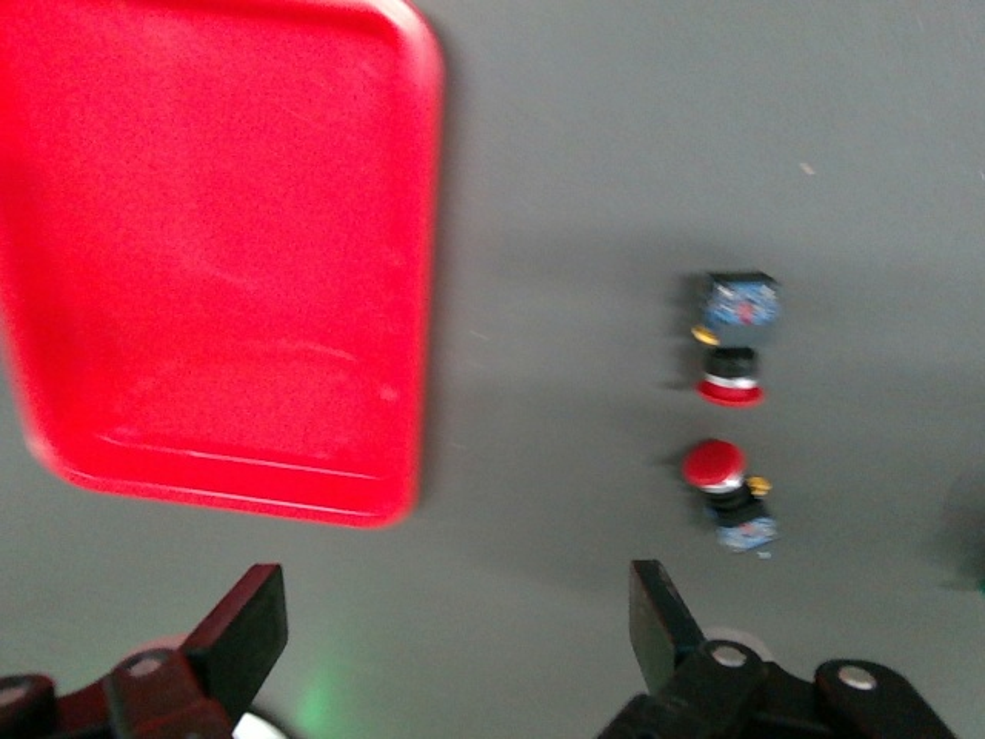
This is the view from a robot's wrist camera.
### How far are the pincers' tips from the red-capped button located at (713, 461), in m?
0.280 m

